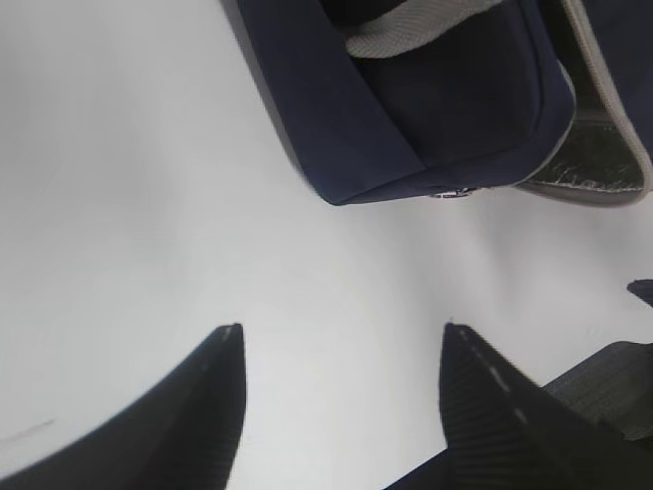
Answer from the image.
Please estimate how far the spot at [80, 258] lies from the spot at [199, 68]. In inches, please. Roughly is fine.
Roughly 5 inches in a straight line.
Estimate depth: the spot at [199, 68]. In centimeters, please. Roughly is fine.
Roughly 31 centimeters.
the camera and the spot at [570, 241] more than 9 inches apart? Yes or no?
yes
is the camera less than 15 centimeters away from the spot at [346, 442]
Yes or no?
no
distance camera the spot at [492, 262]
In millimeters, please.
395 millimeters, roughly.
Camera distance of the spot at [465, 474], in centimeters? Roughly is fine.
The camera is 10 centimeters from the spot at [465, 474].
